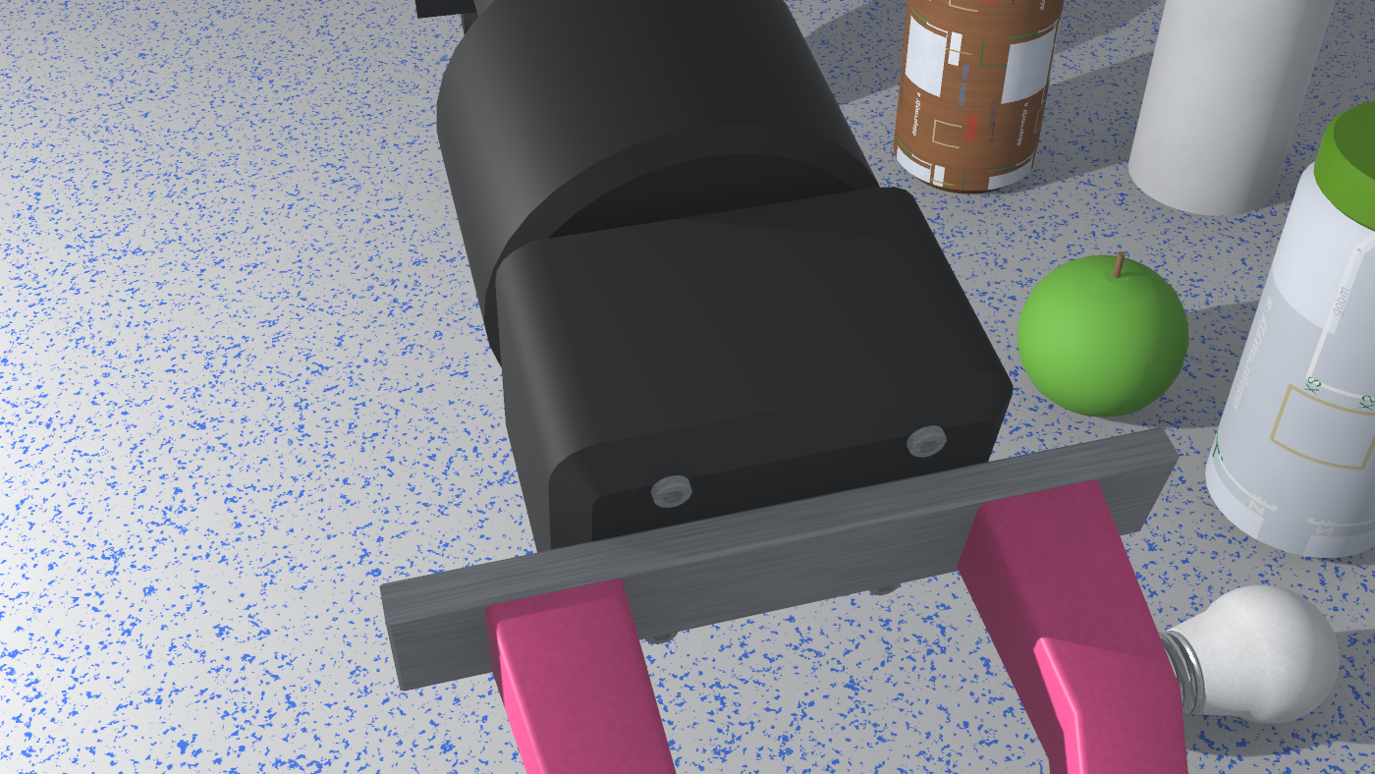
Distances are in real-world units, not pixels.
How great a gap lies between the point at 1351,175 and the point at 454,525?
308mm

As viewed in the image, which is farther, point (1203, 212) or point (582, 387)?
point (1203, 212)

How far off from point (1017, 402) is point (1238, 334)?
104 mm

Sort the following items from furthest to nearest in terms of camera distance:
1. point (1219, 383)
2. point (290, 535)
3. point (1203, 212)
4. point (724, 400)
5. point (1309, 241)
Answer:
point (1203, 212)
point (1219, 383)
point (290, 535)
point (1309, 241)
point (724, 400)

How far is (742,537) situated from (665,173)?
52mm

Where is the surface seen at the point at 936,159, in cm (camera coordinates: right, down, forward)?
(11.1, -10.1, 64.5)

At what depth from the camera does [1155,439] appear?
0.199 meters

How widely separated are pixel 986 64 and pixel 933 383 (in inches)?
17.81

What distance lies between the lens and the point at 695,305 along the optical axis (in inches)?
7.53

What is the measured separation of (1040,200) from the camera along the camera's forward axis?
0.654 meters

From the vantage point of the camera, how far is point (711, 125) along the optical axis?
0.656ft

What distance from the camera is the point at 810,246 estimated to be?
20.0 cm

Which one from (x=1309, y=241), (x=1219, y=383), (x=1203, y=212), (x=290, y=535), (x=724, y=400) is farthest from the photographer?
(x=1203, y=212)

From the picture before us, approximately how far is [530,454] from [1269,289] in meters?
0.335

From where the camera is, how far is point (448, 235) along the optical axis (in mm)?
639

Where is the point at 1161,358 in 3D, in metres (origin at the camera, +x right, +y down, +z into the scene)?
(0.168, -0.010, 0.514)

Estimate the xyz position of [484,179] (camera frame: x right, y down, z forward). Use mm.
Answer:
(-30, -31, 216)

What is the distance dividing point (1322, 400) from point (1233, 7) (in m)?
0.207

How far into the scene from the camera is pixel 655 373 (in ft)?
0.603

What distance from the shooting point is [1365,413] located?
444mm

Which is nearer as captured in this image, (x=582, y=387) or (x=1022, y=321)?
(x=582, y=387)

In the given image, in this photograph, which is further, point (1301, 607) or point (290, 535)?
point (290, 535)

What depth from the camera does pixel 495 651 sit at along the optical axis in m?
0.179
